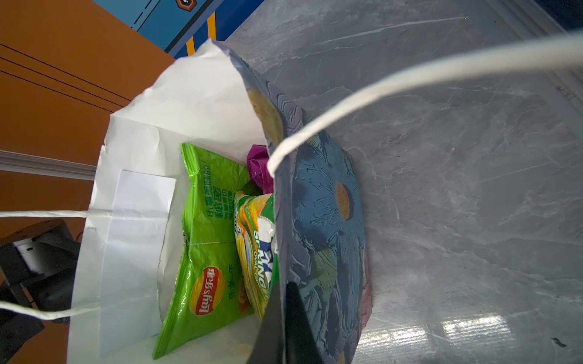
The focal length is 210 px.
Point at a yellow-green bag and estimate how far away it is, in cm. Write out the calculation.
Location: (255, 239)
Opposite edges: (252, 196), (259, 318)
Span in pixels = sqrt((259 - 252)^2 + (318 - 196)^2) = 122 px
Physical span: about 10.6 cm
Depth = focal length * physical span / span in pixels = 210 * 10.6 / 122 = 18.2 cm
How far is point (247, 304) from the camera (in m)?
0.212
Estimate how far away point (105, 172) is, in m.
0.192
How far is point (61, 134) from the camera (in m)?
0.651
